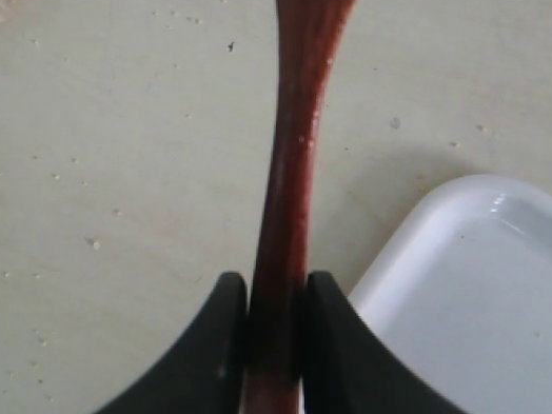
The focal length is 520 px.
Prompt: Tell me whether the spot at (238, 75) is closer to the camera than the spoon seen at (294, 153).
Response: no

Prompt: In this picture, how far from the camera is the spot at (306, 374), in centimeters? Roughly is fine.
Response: The range from the camera to the spot at (306, 374) is 11 centimeters.

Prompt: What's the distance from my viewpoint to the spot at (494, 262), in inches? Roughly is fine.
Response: From where the picture was taken, the spot at (494, 262) is about 8 inches away.

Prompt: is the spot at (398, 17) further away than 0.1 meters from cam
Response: yes

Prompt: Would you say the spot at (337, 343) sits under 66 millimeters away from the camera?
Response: no

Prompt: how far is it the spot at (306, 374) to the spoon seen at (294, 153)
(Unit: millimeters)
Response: From the spot at (306, 374) to the spoon seen at (294, 153) it is 45 millimeters.

